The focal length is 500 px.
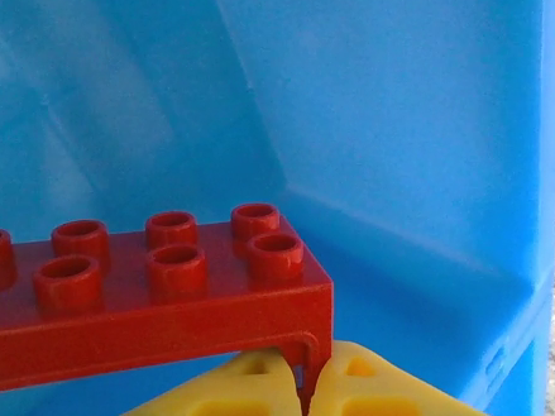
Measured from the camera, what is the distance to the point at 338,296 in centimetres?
16.9

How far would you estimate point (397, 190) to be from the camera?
161 millimetres

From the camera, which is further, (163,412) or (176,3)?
(176,3)

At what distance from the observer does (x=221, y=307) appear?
2.95 inches

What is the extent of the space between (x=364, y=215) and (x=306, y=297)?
0.110 meters

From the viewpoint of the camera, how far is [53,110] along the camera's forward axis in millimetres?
144

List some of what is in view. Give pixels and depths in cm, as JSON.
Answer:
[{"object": "red frame brick", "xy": [115, 304], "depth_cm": 7.5}]

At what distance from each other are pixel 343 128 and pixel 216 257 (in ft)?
0.288

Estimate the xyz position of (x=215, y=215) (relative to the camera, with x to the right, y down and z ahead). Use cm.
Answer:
(-2.4, 0.3, 19.7)

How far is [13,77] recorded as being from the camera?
5.31 inches

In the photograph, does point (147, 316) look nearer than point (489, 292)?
Yes

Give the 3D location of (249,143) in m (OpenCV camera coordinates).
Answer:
(-0.011, -0.025, 0.195)

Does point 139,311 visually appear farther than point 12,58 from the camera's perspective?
No

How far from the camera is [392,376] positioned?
0.251 feet

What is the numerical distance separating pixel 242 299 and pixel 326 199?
12.4cm

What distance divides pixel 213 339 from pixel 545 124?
90 mm

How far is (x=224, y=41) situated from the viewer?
0.173 metres

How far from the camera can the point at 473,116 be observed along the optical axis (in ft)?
0.403
